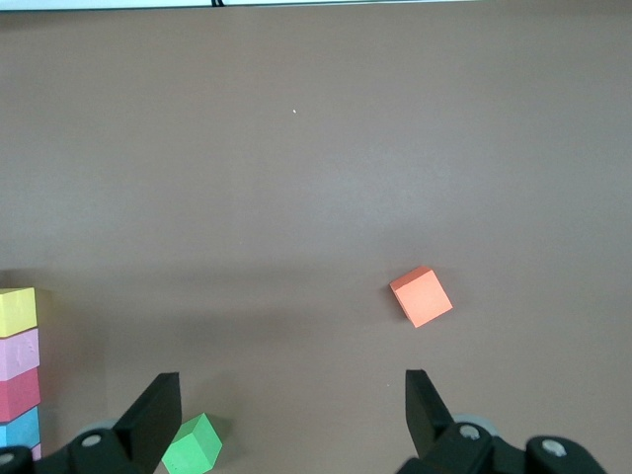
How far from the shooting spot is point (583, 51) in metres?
0.570

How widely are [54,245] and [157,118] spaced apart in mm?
259

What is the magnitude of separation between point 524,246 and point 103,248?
65.9 centimetres

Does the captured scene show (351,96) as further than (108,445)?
Yes

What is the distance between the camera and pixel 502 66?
574 mm

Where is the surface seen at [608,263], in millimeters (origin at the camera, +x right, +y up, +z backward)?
(450, -38, -586)

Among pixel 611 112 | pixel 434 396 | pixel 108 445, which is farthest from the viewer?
pixel 611 112

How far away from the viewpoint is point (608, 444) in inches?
23.65

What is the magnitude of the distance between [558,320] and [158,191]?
0.656m

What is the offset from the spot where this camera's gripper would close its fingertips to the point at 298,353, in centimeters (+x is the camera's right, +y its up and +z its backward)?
(-2.0, -12.1, -43.8)

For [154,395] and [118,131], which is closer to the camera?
[154,395]

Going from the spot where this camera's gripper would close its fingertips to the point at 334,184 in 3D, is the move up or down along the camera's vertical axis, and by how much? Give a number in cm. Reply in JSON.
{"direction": "up", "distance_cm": 14.3}

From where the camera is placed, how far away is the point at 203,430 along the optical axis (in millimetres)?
582

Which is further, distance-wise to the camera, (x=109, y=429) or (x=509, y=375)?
(x=509, y=375)

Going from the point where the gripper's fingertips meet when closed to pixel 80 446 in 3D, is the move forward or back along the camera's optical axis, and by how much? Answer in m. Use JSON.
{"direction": "back", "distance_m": 0.064}

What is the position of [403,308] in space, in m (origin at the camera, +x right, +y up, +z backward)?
(0.132, -0.109, -0.594)

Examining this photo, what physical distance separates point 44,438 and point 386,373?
562 mm

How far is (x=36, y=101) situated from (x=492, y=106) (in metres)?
0.704

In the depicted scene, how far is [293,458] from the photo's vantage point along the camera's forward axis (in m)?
0.611

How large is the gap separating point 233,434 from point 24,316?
0.371 m

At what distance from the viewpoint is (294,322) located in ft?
1.967

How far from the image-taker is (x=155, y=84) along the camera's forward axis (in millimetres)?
585

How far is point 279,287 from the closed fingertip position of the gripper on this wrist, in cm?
43.6

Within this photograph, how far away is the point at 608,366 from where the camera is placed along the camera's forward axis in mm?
595

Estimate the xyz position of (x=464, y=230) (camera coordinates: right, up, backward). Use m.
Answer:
(0.225, 0.012, -0.588)

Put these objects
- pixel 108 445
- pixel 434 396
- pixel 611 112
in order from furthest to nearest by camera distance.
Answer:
1. pixel 611 112
2. pixel 434 396
3. pixel 108 445

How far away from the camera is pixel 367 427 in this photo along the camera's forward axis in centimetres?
60.7
